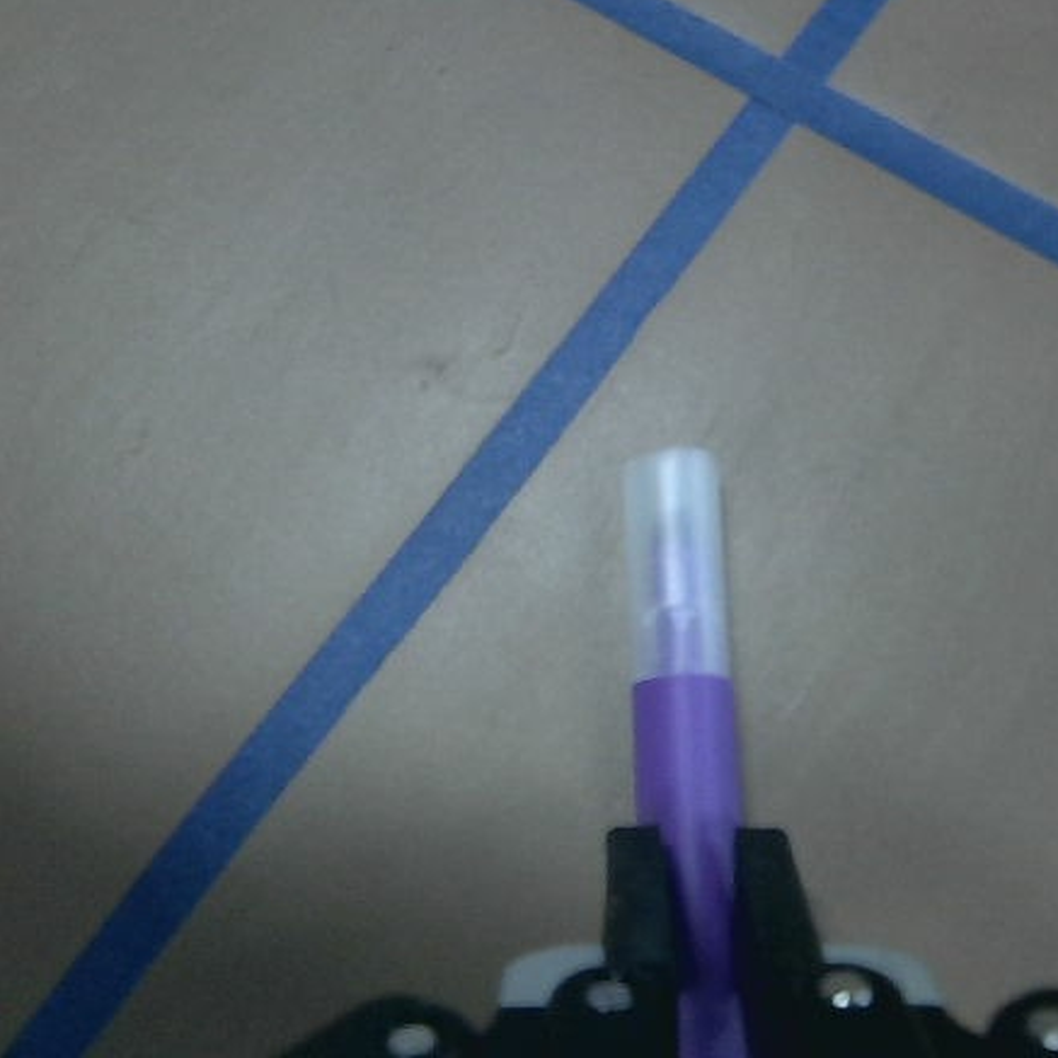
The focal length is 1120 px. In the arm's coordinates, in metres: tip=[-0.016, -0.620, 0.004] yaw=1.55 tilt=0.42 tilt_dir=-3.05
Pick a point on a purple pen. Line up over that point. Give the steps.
Purple pen: pixel (683, 696)
Going straight down, the gripper lands at: (709, 882)
Gap right in the image ≈ -0.004 m
Gap up in the image ≈ 0.026 m
Image right, in the arm's axes = (cos(yaw), sin(yaw)) = (cos(1.55), sin(1.55)) = (0.021, 1.000)
Image up, in the arm's axes = (-sin(yaw), cos(yaw)) = (-1.000, 0.021)
Move = gap right × image right + gap up × image up = -0.004 × (0.021, 1.000) + 0.026 × (-1.000, 0.021) = (-0.026, -0.003) m
New position = tip + move = (-0.016, -0.620) + (-0.026, -0.003) = (-0.042, -0.623) m
Distance to move = √((-0.026)² + (-0.003)²) = 0.026 m
Lined up to begin with (within 0.02 m)? 0.026 ≥ 0.02, so no
